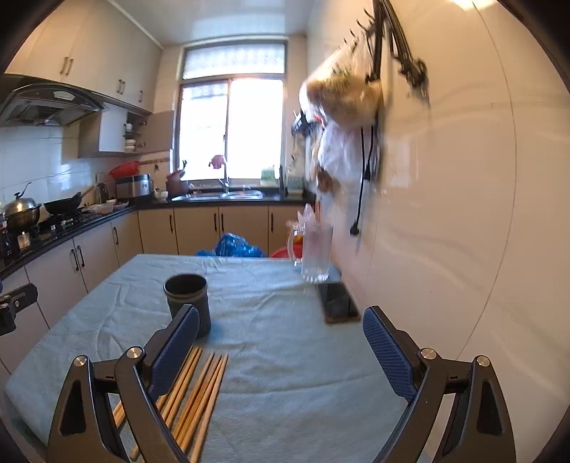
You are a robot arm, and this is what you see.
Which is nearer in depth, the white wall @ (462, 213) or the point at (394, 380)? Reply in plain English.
Depth-wise, of the white wall @ (462, 213) and the point at (394, 380), the nearer is the point at (394, 380).
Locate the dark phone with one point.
(338, 303)
